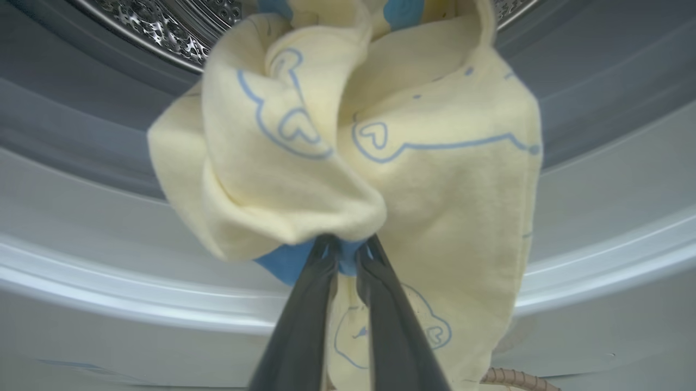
closer to viewer the spot at pixel column 53, row 125 vs the spot at pixel column 136, row 306 ... The spot at pixel column 53, row 125
the spot at pixel column 548, row 206 range from camera ... 12 centimeters
3D dist the spot at pixel column 128, row 237 to the spot at pixel column 136, row 306 ... 4 centimeters
depth of the spot at pixel column 632, row 63 ... 7 centimeters
Euclidean distance the spot at pixel column 632, row 63 to the spot at pixel column 548, row 206 ... 6 centimeters
depth at the spot at pixel column 597, row 230 ... 12 centimeters
the spot at pixel column 128, row 237 observed depth ... 12 centimeters
